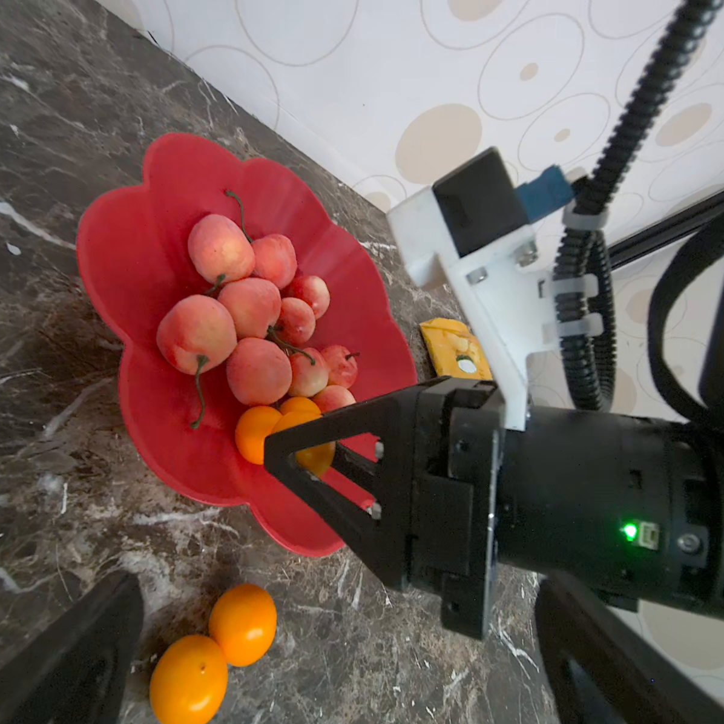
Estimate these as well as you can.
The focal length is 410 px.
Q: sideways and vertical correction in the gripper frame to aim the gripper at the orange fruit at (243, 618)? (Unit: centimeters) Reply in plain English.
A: In the gripper's frame, pointing the fingers straight at the orange fruit at (243, 618) calls for a shift of 4.5 cm to the left and 10.6 cm down.
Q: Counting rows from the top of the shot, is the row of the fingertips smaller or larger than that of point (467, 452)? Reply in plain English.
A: The row number is larger for the fingertips.
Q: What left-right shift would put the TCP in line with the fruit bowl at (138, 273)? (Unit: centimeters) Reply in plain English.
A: In the left-right direction, the fruit bowl at (138, 273) is displaced from the claw by 10.7 cm to the left.
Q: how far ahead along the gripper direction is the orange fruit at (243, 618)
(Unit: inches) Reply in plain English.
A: The approach depth from the fingertips to the orange fruit at (243, 618) is about 2.4 in.
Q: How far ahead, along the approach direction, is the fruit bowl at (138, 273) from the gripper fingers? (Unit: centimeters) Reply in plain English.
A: The remaining forward travel before the fingers are even with the fruit bowl at (138, 273) is 15.5 cm.
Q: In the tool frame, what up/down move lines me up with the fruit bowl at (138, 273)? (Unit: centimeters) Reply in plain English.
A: The TCP, moving up or down in the gripper's frame to center on the fruit bowl at (138, 273), needs to go 2.8 cm up.
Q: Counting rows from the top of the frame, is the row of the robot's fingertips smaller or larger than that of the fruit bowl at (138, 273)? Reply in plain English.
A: The row number is larger for the robot's fingertips.
